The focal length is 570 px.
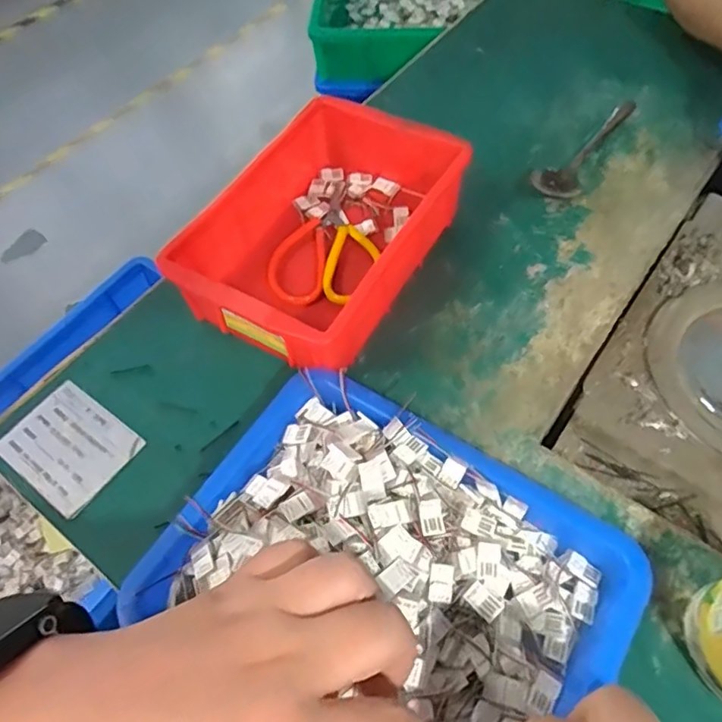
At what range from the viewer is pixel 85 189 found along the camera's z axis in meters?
1.362

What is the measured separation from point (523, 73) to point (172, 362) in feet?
1.279

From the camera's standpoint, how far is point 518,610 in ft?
0.928

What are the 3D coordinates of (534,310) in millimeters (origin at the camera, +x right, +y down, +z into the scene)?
(116, -34, 386)

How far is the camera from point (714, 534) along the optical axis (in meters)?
0.323

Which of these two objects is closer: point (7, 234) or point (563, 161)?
point (563, 161)

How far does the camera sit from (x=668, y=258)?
0.397 metres

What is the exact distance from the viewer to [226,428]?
356 millimetres

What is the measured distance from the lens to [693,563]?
0.301 metres

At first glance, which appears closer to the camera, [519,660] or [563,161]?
[519,660]

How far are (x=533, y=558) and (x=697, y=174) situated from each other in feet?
1.067

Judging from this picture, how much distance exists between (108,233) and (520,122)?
48.49 inches

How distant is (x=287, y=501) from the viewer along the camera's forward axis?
0.292m

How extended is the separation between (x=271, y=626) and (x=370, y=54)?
634 mm

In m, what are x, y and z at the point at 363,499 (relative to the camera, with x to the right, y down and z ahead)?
(0.001, 0.071, 0.294)

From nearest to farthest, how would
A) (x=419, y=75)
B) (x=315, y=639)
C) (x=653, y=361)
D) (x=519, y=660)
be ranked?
(x=315, y=639)
(x=519, y=660)
(x=653, y=361)
(x=419, y=75)

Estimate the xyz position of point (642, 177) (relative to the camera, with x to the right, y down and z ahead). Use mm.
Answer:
(216, -140, 439)

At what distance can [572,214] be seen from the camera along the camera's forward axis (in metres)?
0.426

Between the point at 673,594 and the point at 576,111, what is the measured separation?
1.249 ft

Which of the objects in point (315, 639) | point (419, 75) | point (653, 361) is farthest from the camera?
point (419, 75)

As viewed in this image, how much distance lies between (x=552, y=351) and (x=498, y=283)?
2.46 inches

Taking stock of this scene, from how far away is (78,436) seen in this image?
1.158 ft

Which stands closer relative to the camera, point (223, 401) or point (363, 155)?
point (223, 401)
